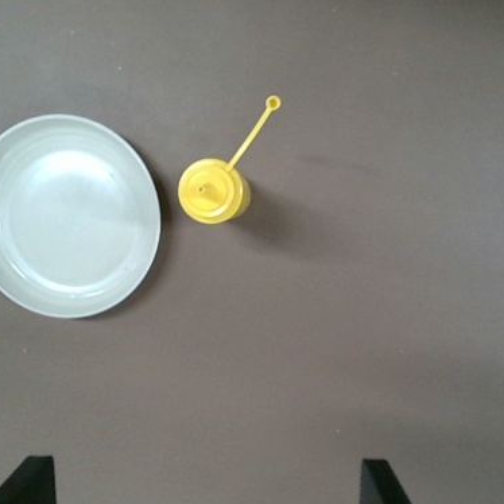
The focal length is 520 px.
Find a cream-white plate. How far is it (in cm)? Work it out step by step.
Pixel: (62, 205)
Edges: (63, 115), (63, 317)
Span in pixels = 317 − 115 = 202 px
True span ≈ 19.8 cm
Depth = focal length × true span ÷ span in pixels = 520 × 19.8 ÷ 202 = 51.0 cm
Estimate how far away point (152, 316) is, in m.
0.542
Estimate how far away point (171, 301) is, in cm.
53.8
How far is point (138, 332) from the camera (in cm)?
54.6
